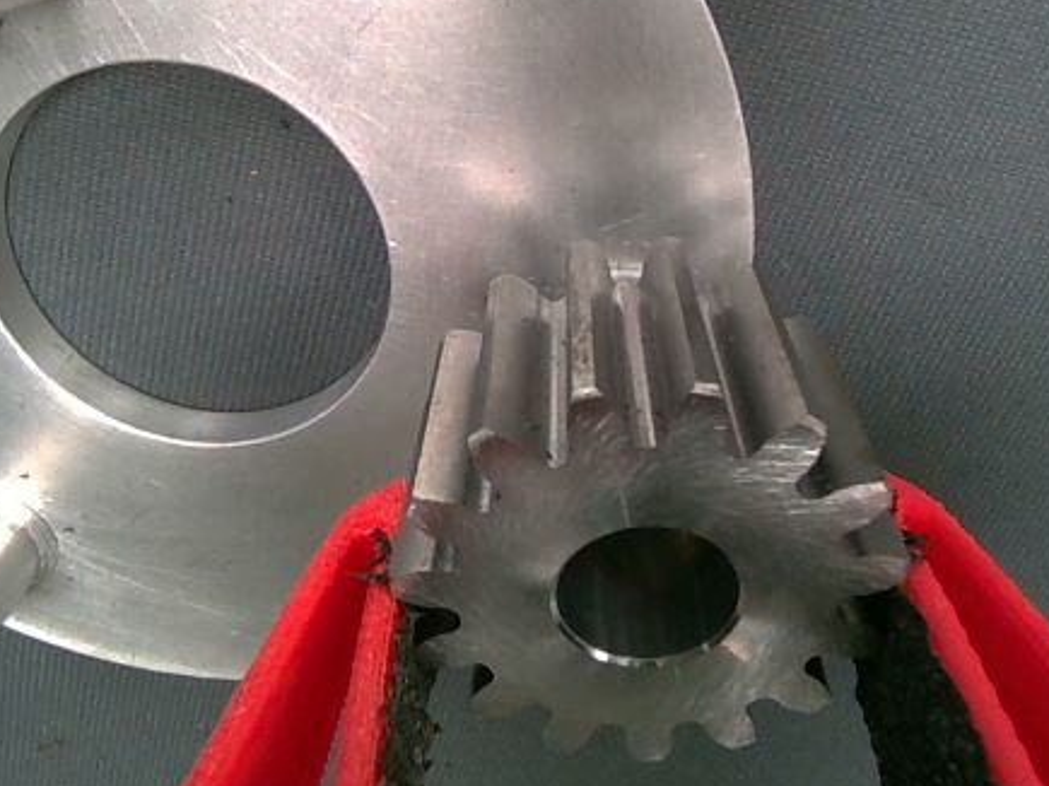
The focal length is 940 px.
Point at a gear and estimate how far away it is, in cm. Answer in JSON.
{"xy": [596, 517], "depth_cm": 7.2}
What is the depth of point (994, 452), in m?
0.13
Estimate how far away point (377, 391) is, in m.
0.12
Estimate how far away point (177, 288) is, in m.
0.12
